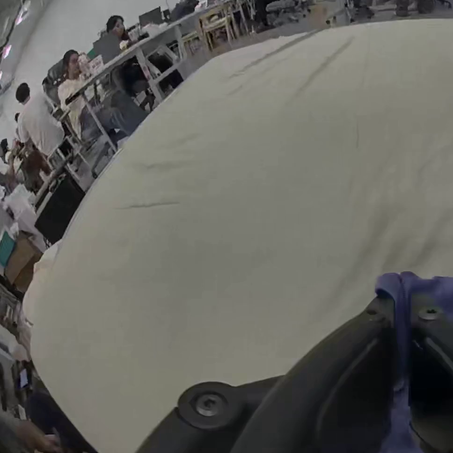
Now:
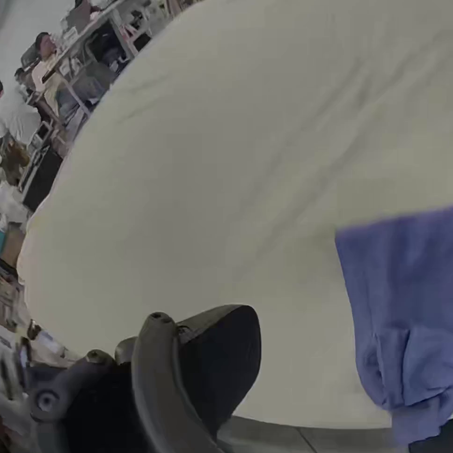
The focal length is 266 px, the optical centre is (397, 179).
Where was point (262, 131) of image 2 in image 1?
[267, 305]
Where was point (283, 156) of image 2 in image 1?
[292, 351]
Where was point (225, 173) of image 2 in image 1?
[228, 350]
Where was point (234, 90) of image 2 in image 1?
[237, 222]
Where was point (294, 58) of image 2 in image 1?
[307, 187]
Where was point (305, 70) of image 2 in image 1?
[319, 214]
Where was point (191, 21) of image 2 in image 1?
[210, 82]
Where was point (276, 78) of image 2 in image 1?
[285, 219]
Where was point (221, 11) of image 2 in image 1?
[240, 78]
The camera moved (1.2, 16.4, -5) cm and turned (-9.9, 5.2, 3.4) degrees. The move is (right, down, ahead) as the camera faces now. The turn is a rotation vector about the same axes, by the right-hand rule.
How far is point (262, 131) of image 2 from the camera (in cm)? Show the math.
Match in image 1: (267, 305)
Lens distortion: too large to triangulate
Estimated depth ≈ 30.6 cm
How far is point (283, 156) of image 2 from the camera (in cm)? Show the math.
Match in image 1: (292, 351)
Lens distortion: too large to triangulate
Estimated depth ≈ 28.1 cm
